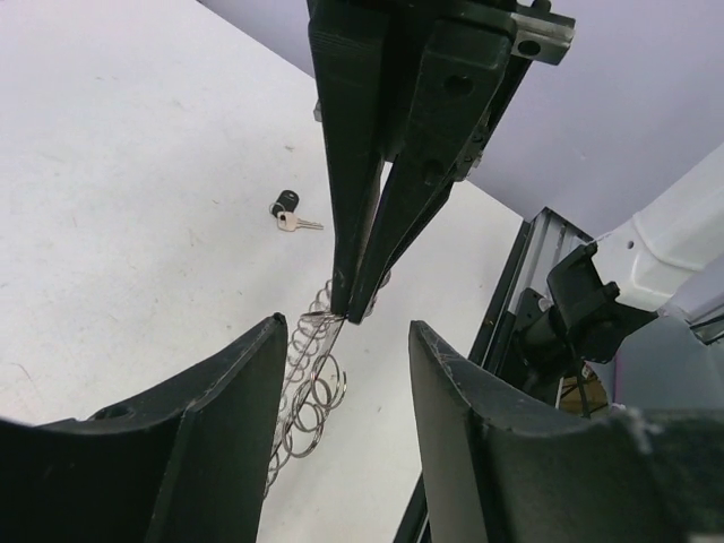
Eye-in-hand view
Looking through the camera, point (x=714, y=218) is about 12.1 in away.
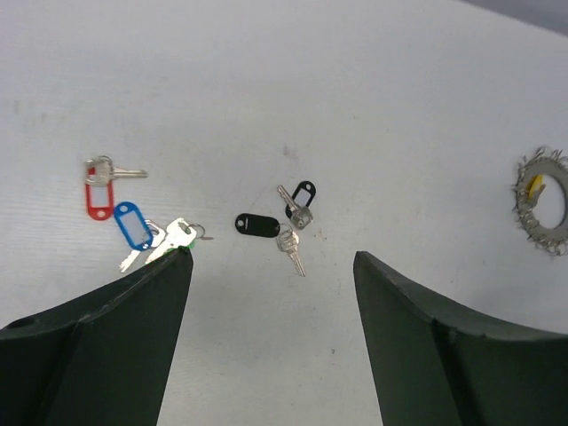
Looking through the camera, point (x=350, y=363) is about 15.3 in away.
